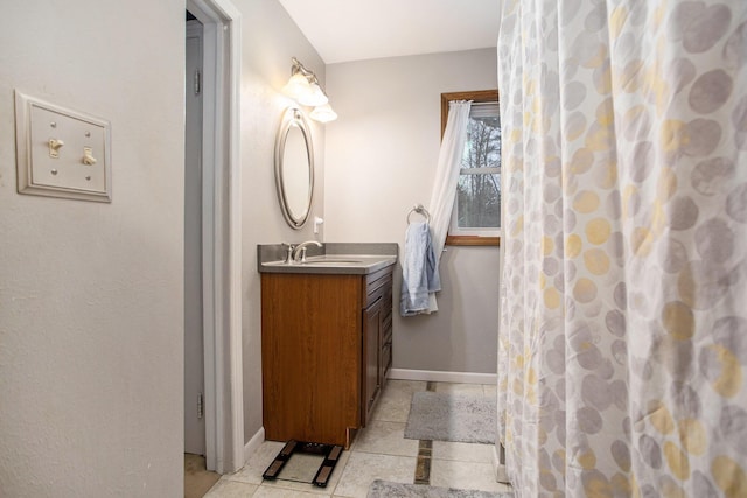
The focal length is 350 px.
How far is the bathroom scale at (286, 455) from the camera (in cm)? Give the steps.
Edges: (262, 478), (343, 447)
True span ≈ 40.2 cm
Apparent span = √((343 − 262)² + (478 − 447)²) = 87 px
Distance = focal length × true span ÷ apparent span = 350 × 40.2 ÷ 87 = 161.7 cm
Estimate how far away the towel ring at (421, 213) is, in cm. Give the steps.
Edges: (406, 216), (430, 215)
True span ≈ 17.8 cm
Apparent span = √((430 − 406)² + (216 − 215)²) = 24 px
Distance = focal length × true span ÷ apparent span = 350 × 17.8 ÷ 24 = 259.6 cm
